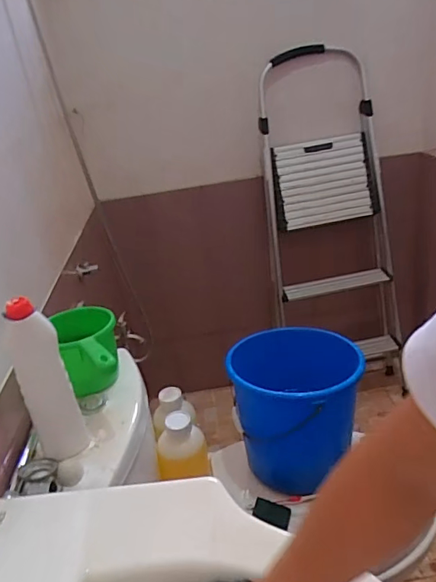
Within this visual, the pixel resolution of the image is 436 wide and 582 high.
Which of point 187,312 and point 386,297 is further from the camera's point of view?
point 187,312

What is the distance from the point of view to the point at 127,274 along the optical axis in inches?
65.47

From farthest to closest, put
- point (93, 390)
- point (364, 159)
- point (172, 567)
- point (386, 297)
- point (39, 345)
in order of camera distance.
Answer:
1. point (386, 297)
2. point (364, 159)
3. point (93, 390)
4. point (39, 345)
5. point (172, 567)

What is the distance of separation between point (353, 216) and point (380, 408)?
726 millimetres

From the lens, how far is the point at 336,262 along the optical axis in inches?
64.25

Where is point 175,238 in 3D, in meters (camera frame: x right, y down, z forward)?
(-0.159, -0.195, 1.732)

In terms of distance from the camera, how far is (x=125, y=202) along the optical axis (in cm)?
156.6

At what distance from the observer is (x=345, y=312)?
169.3cm

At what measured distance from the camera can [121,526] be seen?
536 mm

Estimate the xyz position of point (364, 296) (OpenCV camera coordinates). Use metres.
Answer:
(0.522, 0.018, 1.663)

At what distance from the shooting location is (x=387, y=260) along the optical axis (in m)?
1.653

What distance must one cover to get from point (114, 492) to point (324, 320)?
1246 mm

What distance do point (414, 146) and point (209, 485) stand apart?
1383mm

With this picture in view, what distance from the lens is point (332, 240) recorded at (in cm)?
157.3

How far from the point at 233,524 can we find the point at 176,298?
4.410 ft

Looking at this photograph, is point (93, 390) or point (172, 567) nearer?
point (172, 567)

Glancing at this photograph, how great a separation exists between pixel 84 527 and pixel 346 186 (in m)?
1.286

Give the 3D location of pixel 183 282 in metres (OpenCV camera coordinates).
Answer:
(-0.136, -0.032, 1.836)

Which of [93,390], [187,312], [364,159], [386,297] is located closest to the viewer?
[93,390]

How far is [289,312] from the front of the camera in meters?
1.642

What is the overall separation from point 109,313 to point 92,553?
0.433m

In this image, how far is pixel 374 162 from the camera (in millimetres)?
1493

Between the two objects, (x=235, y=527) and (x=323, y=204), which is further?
(x=323, y=204)
